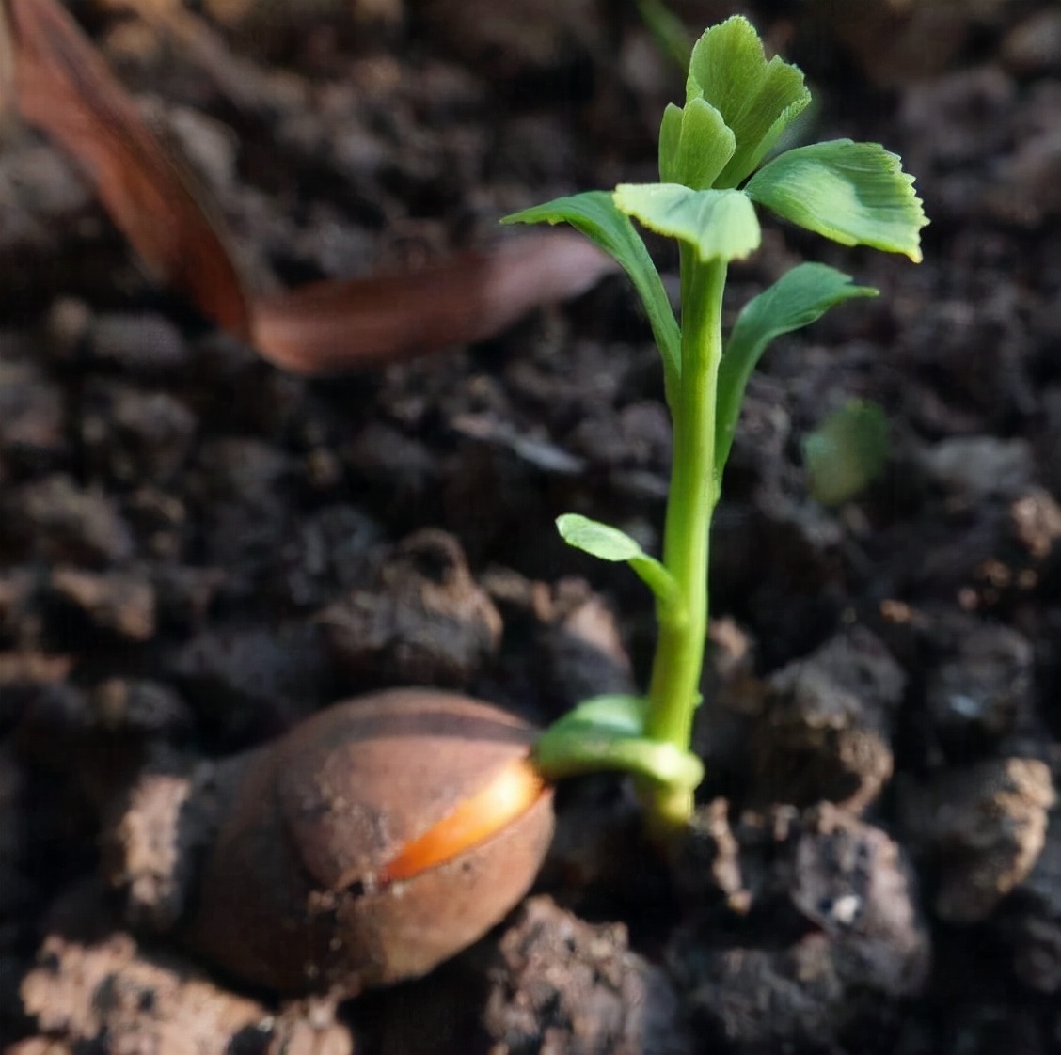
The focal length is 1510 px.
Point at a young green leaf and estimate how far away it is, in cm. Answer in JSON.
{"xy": [770, 324], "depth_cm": 8.1}
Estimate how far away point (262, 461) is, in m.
0.111
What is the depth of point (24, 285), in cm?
11.6
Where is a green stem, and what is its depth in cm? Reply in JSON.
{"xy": [688, 525], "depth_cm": 8.0}
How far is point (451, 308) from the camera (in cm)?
11.5
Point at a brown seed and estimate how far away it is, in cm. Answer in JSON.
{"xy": [368, 842], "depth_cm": 8.5}
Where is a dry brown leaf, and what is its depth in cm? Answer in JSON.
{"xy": [422, 304], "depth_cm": 11.4}
